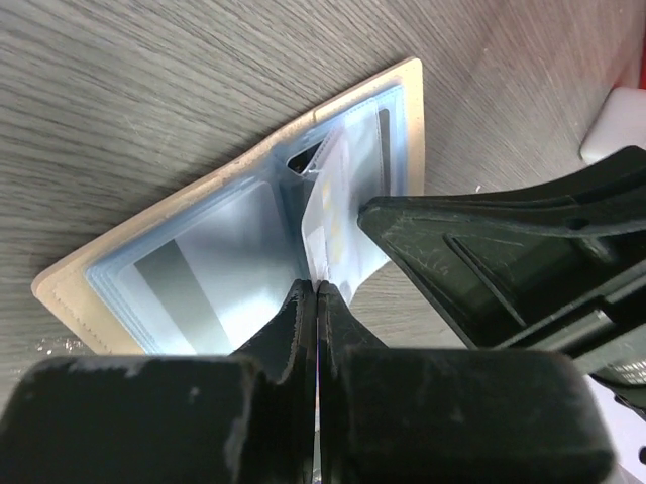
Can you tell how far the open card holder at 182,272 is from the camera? It's roughly 0.133 metres from the lens.
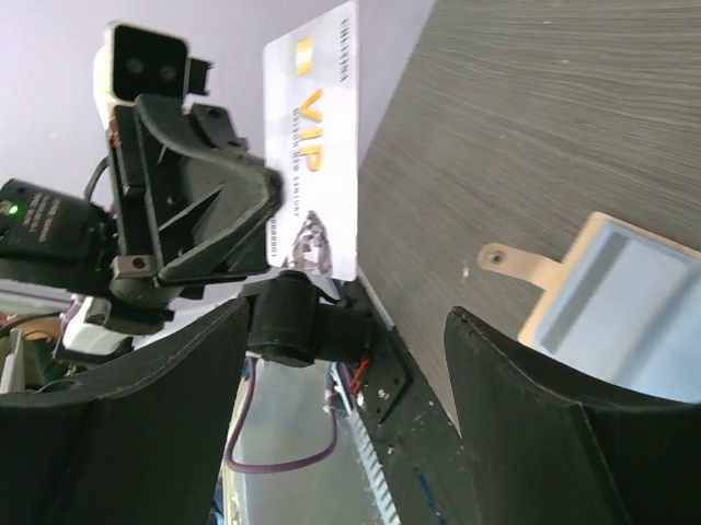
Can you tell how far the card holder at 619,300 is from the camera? It's roughly 0.245 metres from the lens.
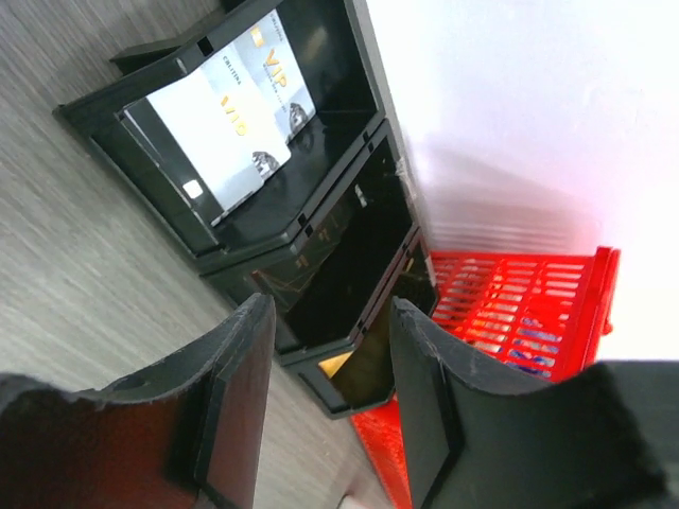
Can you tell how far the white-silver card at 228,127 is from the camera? It's roughly 0.260 metres from the lens.
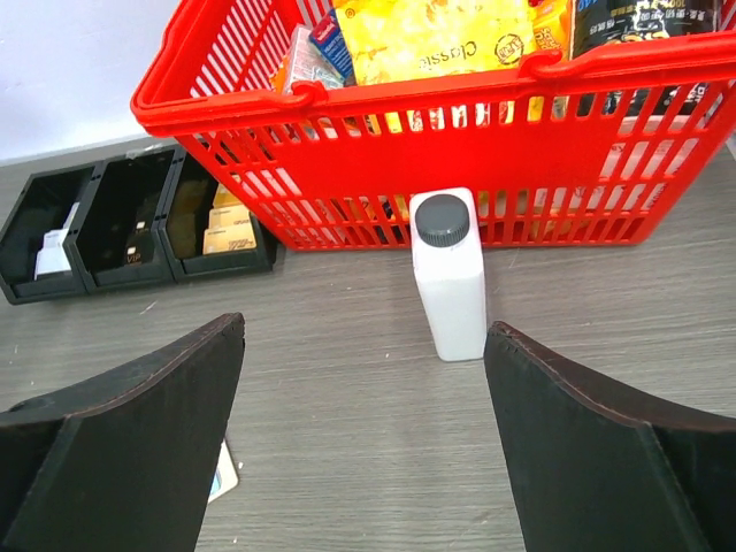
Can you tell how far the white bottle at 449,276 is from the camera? It's roughly 0.293 metres from the lens.
